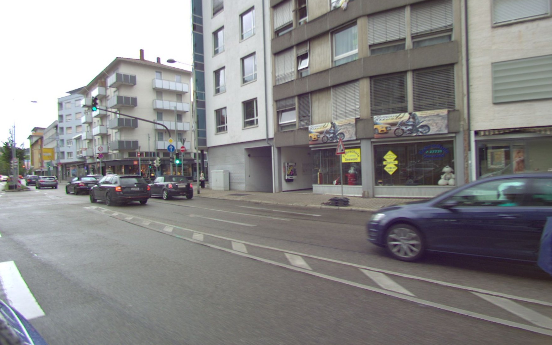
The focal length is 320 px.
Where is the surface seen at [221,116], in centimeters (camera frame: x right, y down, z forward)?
(-471, -467, 2693)

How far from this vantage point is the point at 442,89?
1377 centimetres

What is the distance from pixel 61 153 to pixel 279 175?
2886 inches

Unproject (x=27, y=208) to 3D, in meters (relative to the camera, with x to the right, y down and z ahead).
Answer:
(-10.97, 1.53, 13.76)

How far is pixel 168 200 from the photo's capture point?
57.0 ft

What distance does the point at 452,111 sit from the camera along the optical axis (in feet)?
43.9

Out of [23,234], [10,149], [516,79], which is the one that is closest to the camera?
[23,234]

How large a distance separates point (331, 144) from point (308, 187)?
5.58 m

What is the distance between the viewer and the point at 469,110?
13217 millimetres

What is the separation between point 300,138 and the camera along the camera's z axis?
59.3 ft

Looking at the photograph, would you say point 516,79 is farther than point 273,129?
No

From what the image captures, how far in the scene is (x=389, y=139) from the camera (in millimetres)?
14781

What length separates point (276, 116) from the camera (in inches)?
775

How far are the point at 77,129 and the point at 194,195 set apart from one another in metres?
65.2

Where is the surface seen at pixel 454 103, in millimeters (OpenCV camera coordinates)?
(7846, -2932, 13967)

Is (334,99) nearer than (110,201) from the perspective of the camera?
No

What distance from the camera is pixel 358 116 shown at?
15406 millimetres

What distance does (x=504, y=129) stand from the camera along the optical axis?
1264 cm

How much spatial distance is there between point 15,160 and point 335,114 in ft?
129

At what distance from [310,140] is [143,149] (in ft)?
107

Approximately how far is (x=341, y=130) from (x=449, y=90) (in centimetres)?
494

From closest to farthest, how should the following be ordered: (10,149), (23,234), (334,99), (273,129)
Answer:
(23,234) < (334,99) < (273,129) < (10,149)
